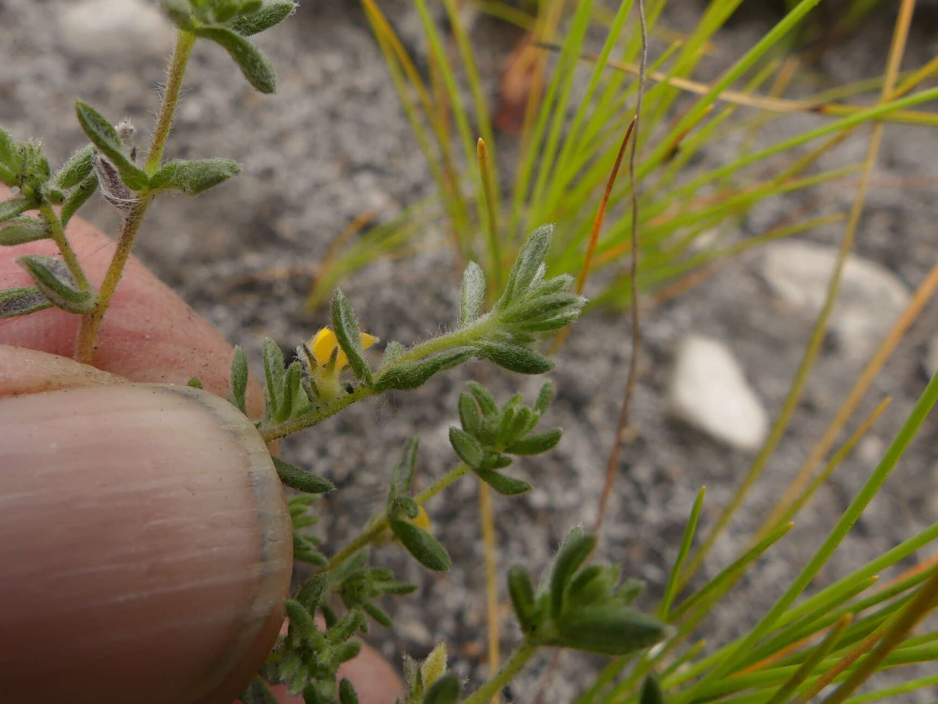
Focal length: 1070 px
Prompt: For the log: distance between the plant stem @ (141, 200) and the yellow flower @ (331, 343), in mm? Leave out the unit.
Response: 13

